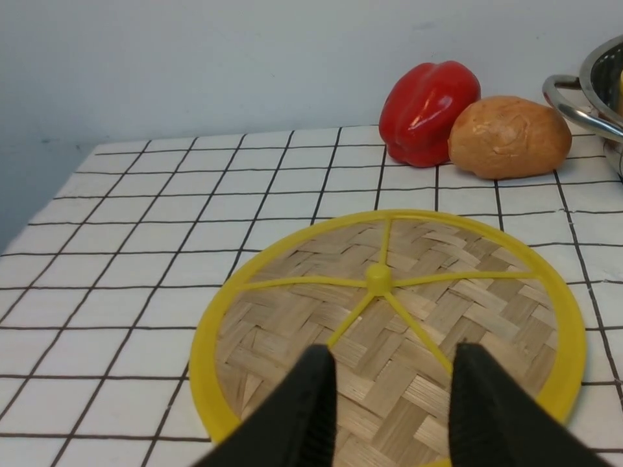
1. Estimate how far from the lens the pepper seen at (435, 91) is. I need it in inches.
17.9
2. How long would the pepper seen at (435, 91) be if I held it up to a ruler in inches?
3.5
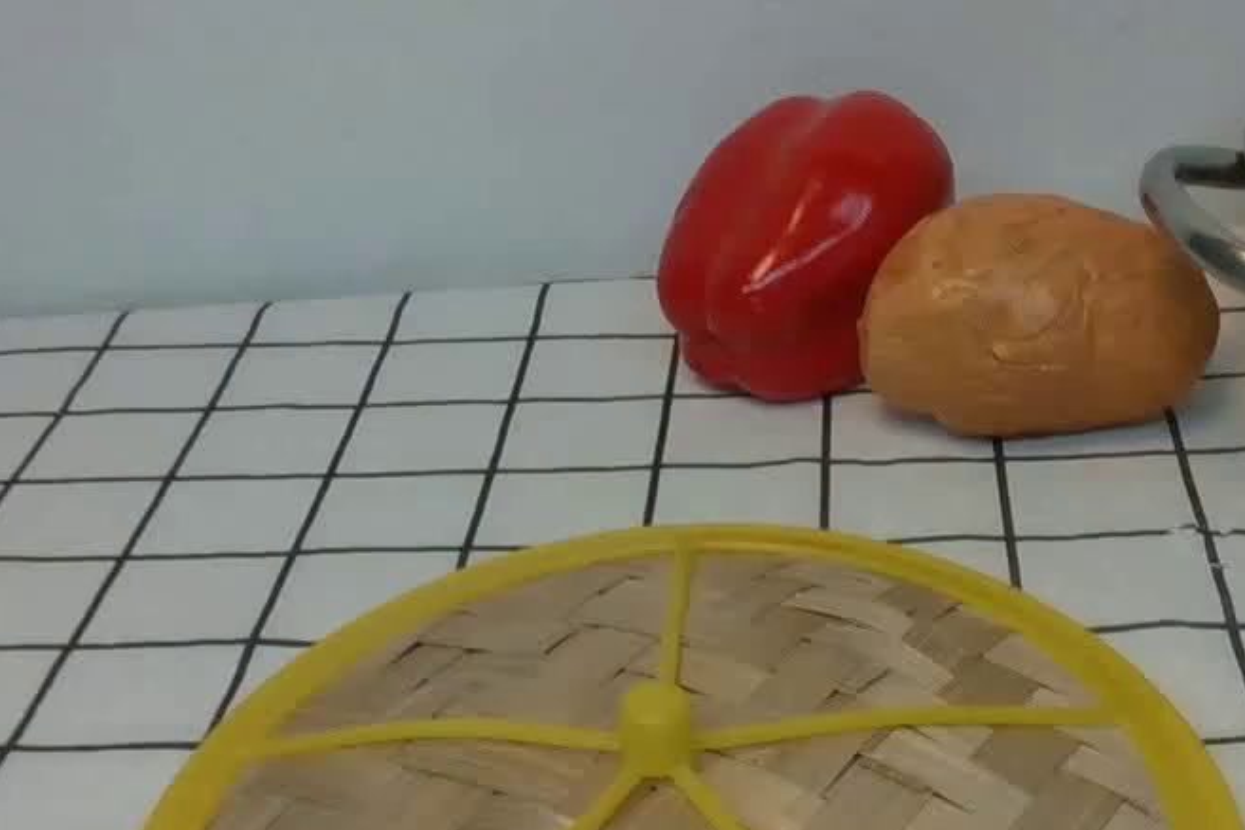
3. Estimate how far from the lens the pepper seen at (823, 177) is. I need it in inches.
17.9
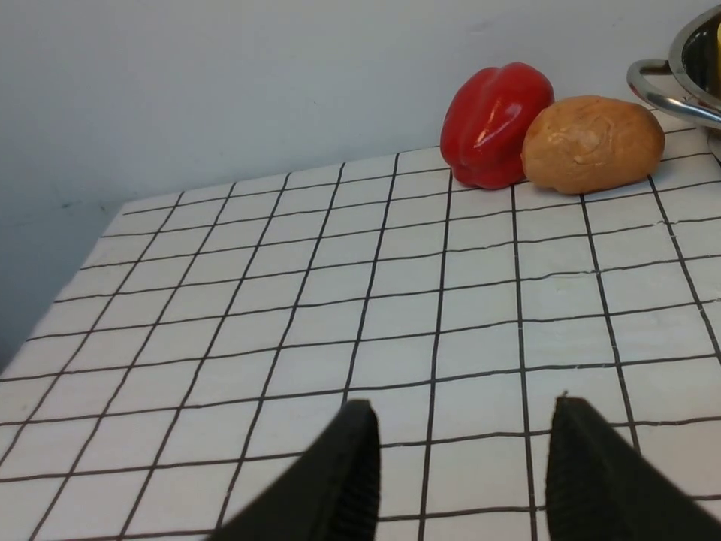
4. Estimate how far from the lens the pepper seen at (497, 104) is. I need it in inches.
17.9
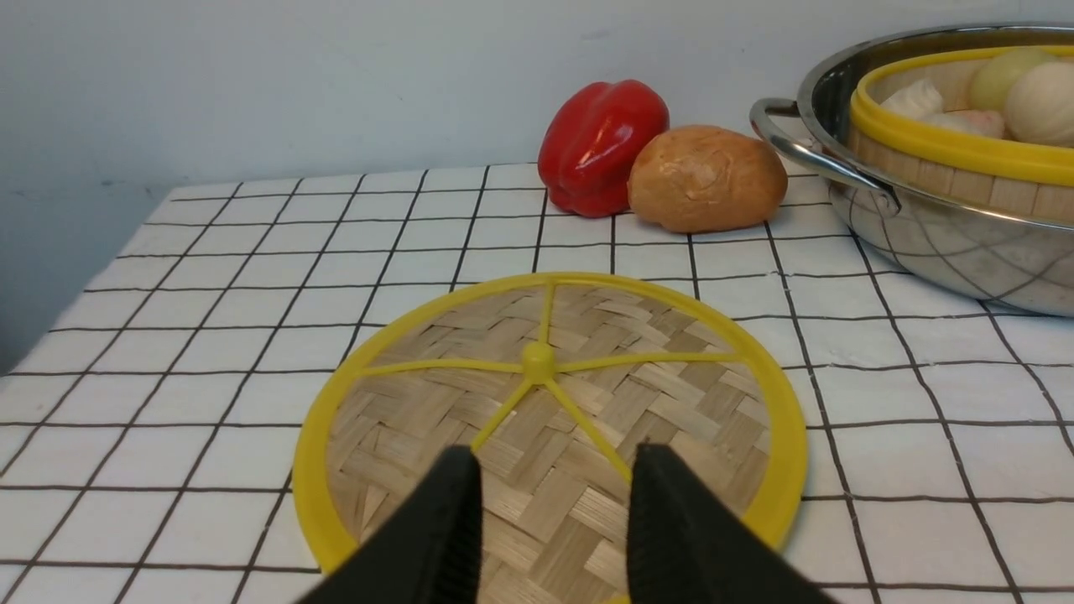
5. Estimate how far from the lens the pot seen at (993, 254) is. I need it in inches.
13.9
